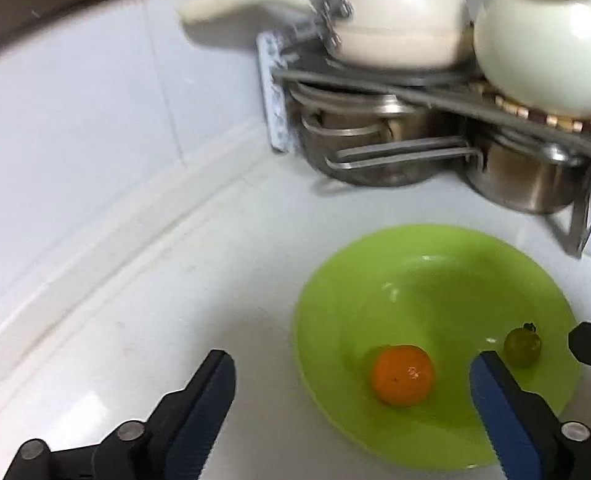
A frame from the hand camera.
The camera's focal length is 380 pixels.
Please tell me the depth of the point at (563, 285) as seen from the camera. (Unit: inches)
11.1 in.
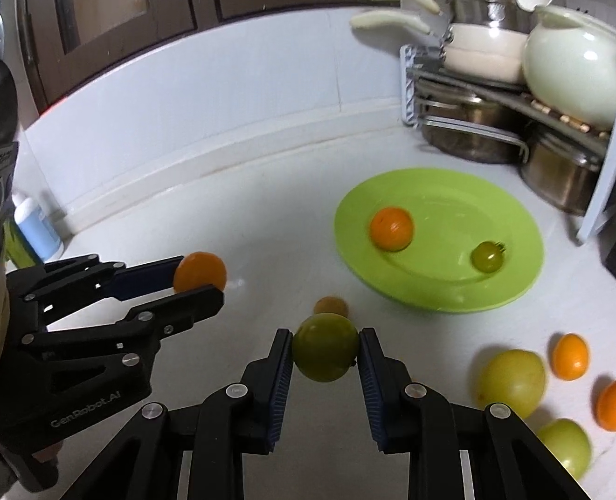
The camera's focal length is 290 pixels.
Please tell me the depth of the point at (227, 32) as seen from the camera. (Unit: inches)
13.5 in.
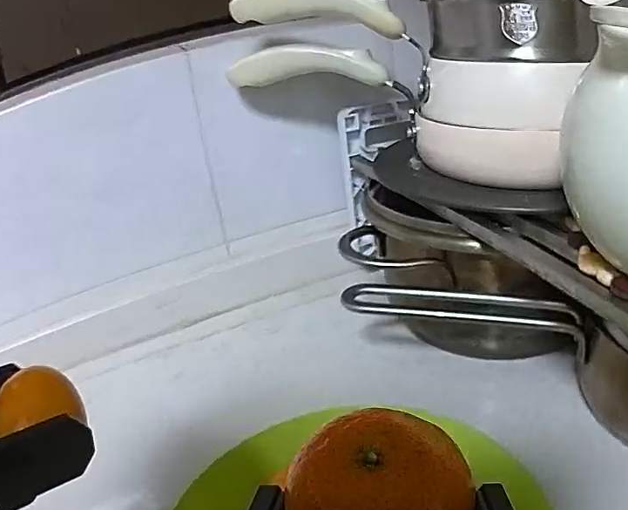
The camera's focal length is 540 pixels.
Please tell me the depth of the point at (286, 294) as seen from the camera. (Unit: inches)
20.7 in.
